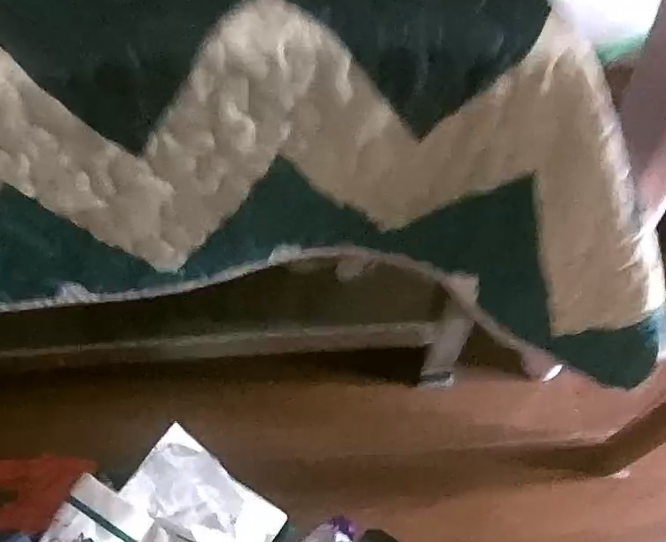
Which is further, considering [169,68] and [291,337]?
[291,337]

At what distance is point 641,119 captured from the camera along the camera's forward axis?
375 millimetres

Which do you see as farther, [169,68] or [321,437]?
[321,437]

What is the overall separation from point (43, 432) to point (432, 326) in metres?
0.37

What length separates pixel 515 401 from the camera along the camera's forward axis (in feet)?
1.96

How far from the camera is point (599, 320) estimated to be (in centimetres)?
39.1

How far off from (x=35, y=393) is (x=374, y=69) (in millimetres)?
474

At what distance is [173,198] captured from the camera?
1.107ft

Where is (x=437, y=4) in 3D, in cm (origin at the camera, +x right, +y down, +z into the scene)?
(5.5, -13.0, 30.2)

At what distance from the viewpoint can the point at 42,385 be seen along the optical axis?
593mm

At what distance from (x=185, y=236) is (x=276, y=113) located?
9.9cm

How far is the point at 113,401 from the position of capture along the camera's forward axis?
23.17 inches

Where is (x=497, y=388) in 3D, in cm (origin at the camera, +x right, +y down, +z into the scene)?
(15.7, 10.5, 60.3)

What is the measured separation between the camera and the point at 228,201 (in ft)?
1.14

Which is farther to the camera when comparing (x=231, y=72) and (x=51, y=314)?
(x=51, y=314)

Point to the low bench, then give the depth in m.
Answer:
(121, 325), 0.509 m

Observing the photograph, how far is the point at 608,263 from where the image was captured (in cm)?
36.0

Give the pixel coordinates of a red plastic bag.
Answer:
(16,483)

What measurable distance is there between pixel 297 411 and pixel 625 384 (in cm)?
29.2
